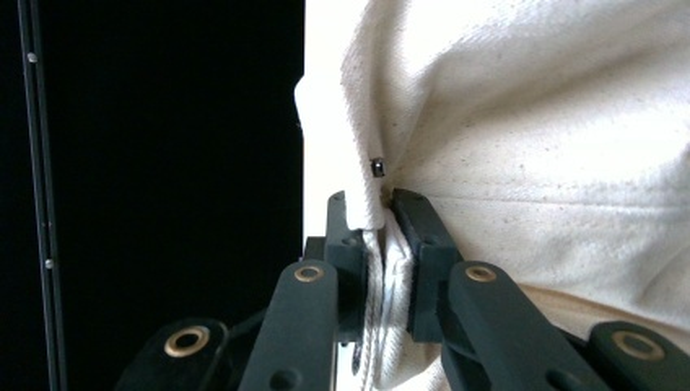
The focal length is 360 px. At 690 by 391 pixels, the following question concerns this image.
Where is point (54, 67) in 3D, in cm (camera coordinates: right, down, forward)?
(-73.6, -32.4, 89.2)

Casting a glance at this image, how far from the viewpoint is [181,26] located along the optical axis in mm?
946

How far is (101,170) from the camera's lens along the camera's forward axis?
3.161 ft

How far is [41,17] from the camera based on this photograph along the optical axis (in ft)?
2.835

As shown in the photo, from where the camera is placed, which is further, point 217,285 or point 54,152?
point 217,285

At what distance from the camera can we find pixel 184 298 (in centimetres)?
110.1

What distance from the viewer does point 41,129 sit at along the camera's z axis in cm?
89.1

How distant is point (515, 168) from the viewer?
0.168m

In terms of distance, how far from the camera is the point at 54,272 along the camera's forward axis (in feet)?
3.141

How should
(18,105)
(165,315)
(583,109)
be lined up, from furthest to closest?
(165,315), (18,105), (583,109)

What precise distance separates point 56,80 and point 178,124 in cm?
29.9

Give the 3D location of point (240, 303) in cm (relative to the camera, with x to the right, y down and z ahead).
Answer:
(-34.1, 35.5, 115.4)

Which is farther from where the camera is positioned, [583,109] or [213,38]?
[213,38]

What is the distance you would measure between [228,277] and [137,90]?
608mm

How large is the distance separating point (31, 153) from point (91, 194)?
0.161m

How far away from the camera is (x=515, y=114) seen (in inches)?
6.64

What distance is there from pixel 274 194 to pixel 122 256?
18.38 inches
